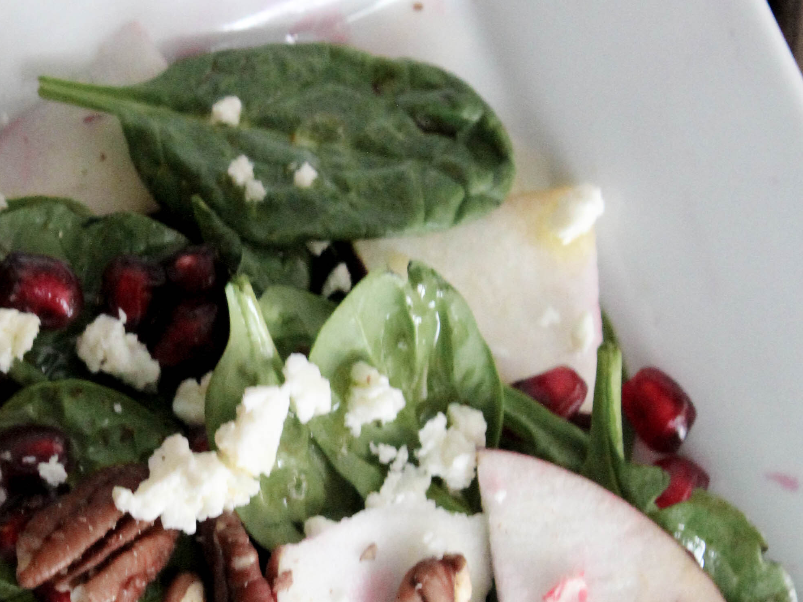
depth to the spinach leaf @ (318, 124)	39.6 centimetres
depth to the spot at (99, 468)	37.2 centimetres
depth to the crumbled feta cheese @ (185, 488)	35.9 centimetres
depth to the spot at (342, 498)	38.7 centimetres
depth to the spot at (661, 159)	41.3 centimetres
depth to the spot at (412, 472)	38.2 centimetres
